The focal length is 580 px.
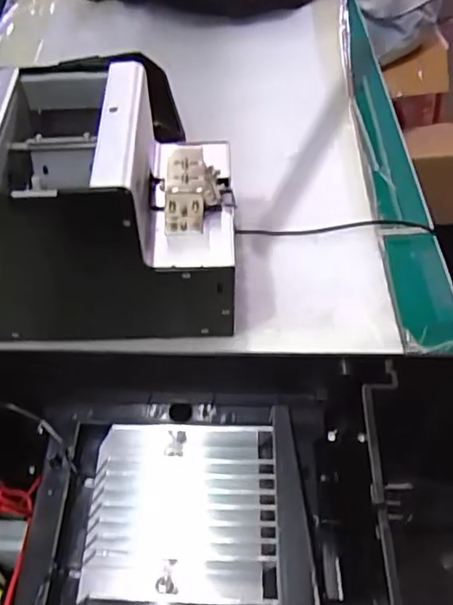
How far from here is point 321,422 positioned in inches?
10.45

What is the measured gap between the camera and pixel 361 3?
1.096 metres

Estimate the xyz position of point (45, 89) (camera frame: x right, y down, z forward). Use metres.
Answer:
(-0.122, -0.143, 0.380)

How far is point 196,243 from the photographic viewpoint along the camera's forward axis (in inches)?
14.43

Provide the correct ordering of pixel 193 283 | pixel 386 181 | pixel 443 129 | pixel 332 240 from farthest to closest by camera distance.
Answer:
pixel 443 129
pixel 386 181
pixel 332 240
pixel 193 283

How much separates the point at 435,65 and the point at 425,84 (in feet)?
0.125

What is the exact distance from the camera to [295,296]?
0.436 m

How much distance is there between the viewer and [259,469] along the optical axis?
0.748 feet

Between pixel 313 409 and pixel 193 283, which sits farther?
pixel 193 283

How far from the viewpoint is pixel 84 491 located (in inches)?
9.56

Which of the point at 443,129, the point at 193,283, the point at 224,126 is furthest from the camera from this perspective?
the point at 443,129

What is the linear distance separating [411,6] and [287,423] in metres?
1.097

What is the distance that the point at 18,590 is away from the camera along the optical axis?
222mm

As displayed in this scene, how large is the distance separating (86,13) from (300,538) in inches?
28.70

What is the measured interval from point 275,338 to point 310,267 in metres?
0.073

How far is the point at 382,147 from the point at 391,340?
21.7cm

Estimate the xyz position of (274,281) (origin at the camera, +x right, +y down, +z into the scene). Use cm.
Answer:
(3.6, -1.6, 44.4)

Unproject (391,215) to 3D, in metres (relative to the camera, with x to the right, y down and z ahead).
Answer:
(0.139, -0.073, 0.496)

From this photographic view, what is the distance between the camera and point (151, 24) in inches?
27.44

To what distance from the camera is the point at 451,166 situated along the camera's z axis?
1039mm

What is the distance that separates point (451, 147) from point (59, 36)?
2.250 ft

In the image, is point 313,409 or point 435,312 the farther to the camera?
point 435,312

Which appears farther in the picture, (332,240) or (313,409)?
(332,240)
